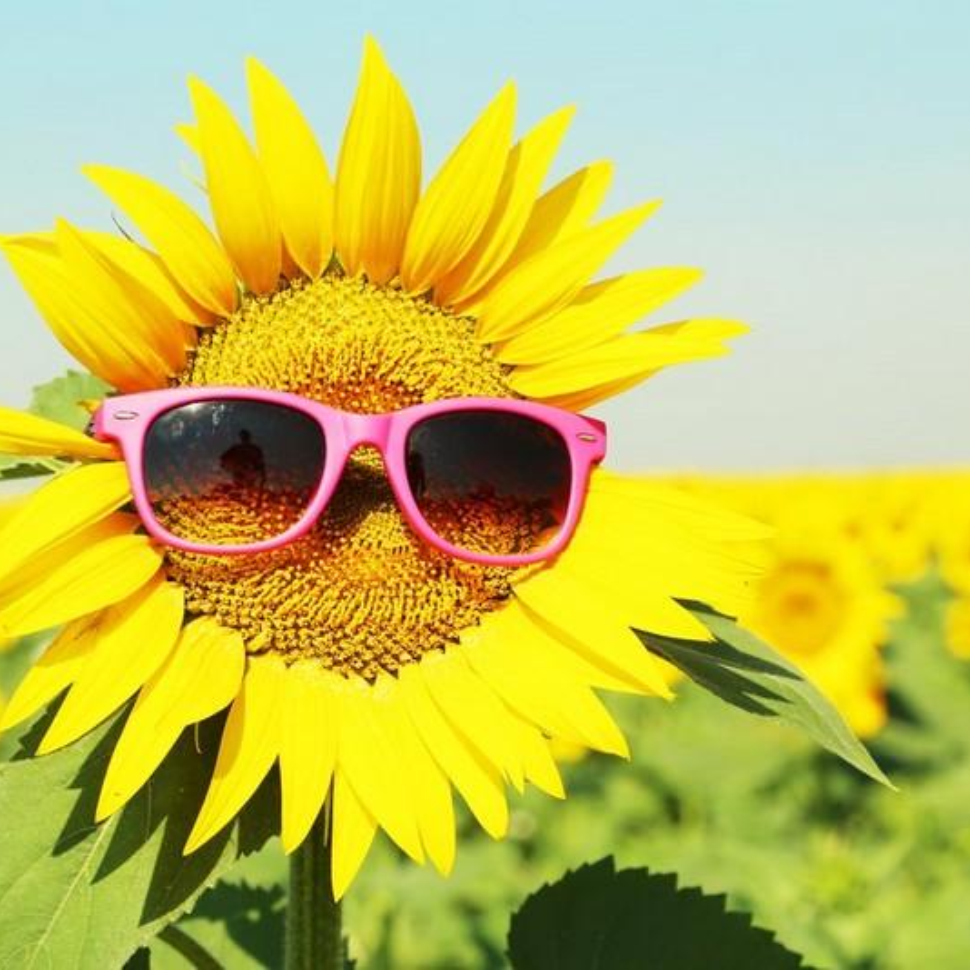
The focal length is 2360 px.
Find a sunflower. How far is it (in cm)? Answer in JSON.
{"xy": [360, 587], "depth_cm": 67.3}
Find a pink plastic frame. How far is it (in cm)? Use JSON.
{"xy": [338, 449], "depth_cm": 66.3}
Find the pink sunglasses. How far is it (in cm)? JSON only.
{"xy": [309, 449], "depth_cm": 66.5}
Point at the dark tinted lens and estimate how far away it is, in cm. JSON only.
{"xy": [231, 469], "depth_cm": 66.3}
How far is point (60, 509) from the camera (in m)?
0.632
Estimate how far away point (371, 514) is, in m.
0.681
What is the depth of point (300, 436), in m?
0.663
